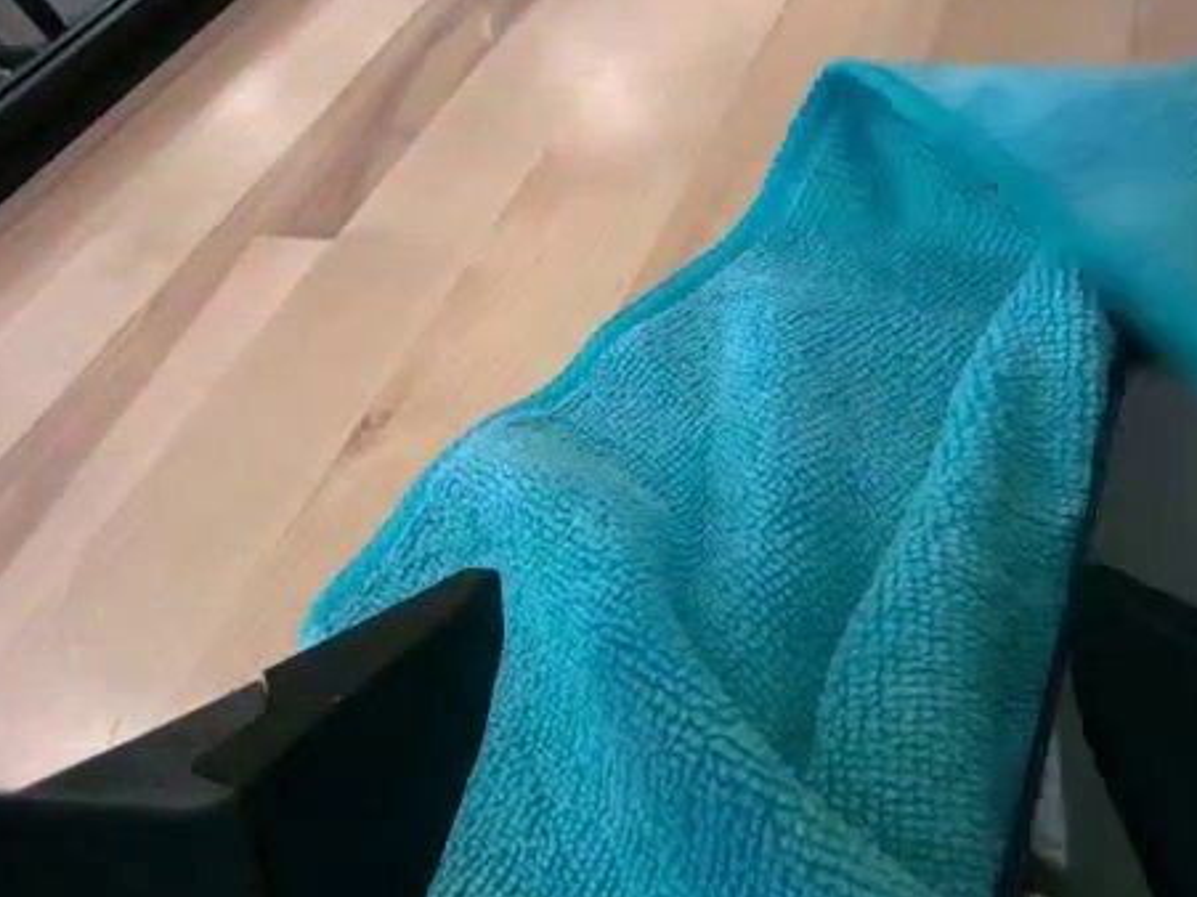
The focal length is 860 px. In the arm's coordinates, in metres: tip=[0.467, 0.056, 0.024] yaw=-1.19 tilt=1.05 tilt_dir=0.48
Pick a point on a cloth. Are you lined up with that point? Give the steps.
Cloth: at (768, 510)
Where the gripper would land if lowered vertically: (799, 653)
Error right in the image ≈ -0.002 m
Error up in the image ≈ 0.024 m
Image right, in the arm's axes = (cos(yaw), sin(yaw)) = (cos(-1.19), sin(-1.19)) = (0.372, -0.928)
Image up, in the arm's axes = (-sin(yaw), cos(yaw)) = (0.928, 0.372)
Move = error right · image right + error up · image up = -0.002 · (0.372, -0.928) + 0.024 · (0.928, 0.372) = (0.022, 0.011) m
New position = tip + move = (0.467, 0.056) + (0.022, 0.011) = (0.489, 0.067) m
Length of the move = √(0.022² + 0.011²) = 0.025 m
Lined up (within 0.02 m)? 0.025 ≥ 0.02, so no
